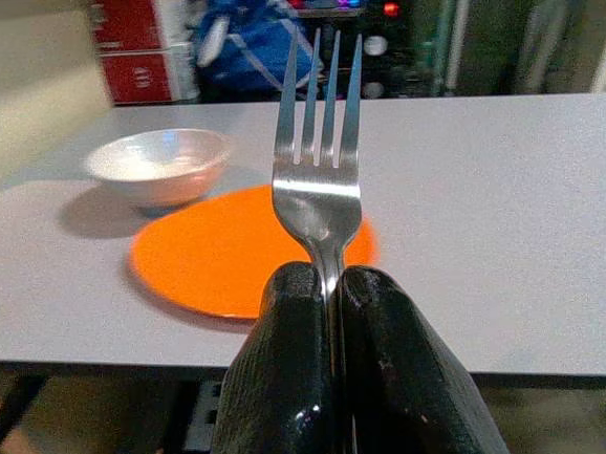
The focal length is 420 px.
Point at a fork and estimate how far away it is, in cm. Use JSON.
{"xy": [316, 196], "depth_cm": 11.9}
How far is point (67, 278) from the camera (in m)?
0.37
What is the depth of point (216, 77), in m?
0.93
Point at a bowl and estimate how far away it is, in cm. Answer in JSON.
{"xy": [163, 168], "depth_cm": 51.3}
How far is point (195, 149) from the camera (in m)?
0.51
